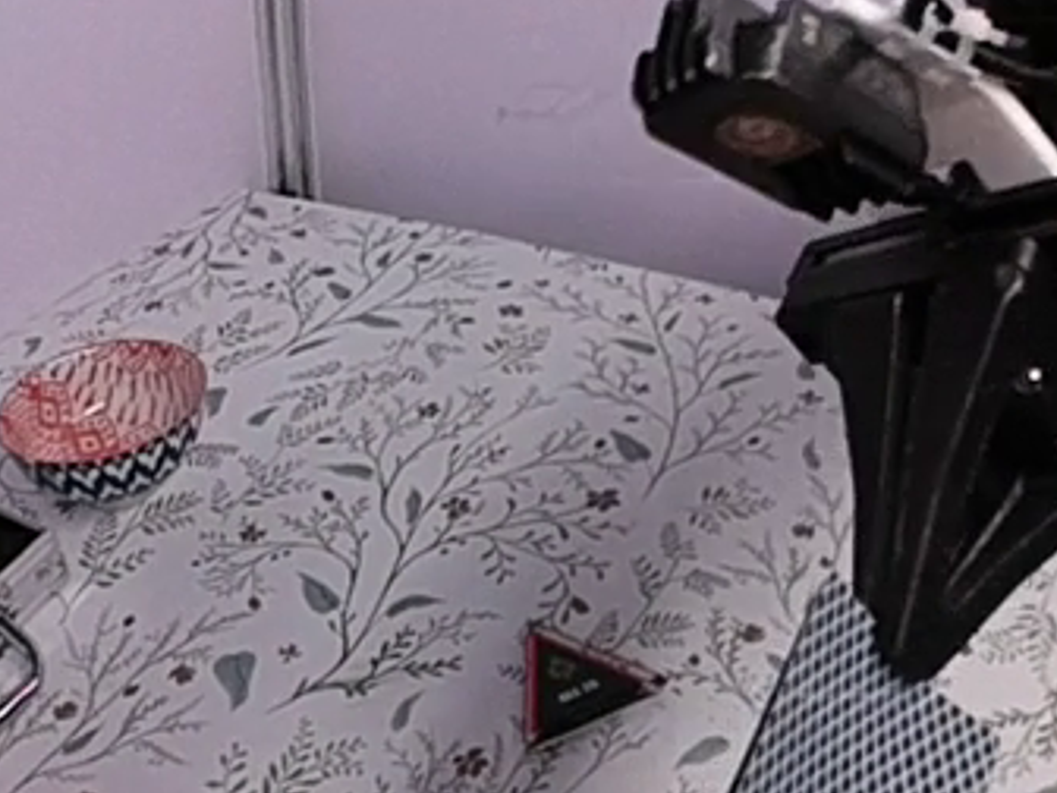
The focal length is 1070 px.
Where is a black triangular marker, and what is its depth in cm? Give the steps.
Location: (577, 687)
Opposite edges: (526, 686), (659, 686)
Size in pixels = 659 − 526 = 133 px
Physical size ≈ 5.6 cm
Distance from the camera = focal length × physical size ÷ size in pixels = 1070 × 5.6 ÷ 133 = 45.1 cm
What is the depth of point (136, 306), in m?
0.695
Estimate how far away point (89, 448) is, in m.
0.539
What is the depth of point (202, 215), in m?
0.823
